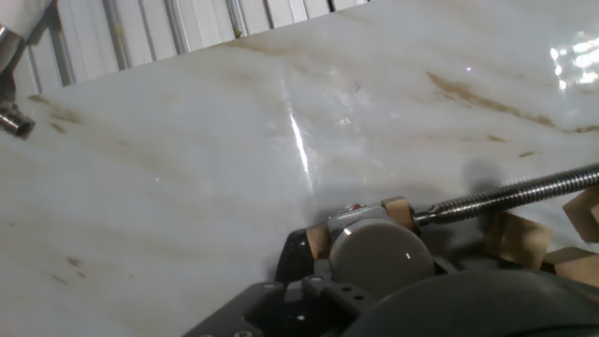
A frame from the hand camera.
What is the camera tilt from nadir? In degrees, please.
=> roughly 3°
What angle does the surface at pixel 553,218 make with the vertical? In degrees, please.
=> roughly 90°
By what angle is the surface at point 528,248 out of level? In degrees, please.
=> roughly 3°
